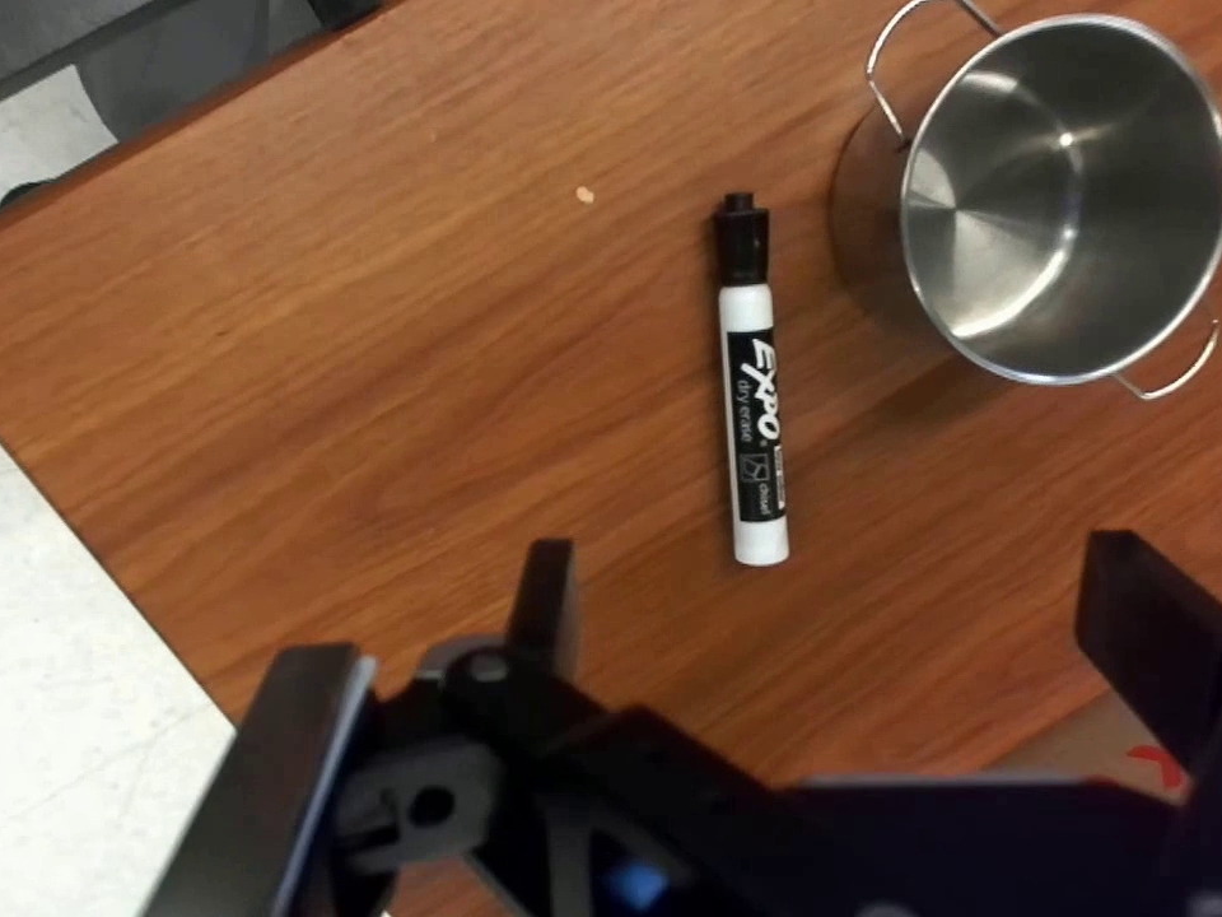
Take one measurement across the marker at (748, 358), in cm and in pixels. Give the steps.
Real span ≈ 11.9 cm
Edge pixels: (738, 193), (761, 565)
Span in pixels = √((761 − 738)² + (565 − 193)²) = 373 px
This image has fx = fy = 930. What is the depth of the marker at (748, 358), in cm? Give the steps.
Depth = focal length × real span / span in pixels = 930 × 11.9 / 373 = 29.7 cm
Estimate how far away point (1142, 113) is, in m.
0.260
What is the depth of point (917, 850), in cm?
8.4
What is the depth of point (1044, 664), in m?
0.358
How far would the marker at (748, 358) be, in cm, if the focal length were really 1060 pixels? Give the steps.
Depth = focal length × real span / span in pixels = 1060 × 11.9 / 373 = 33.8 cm
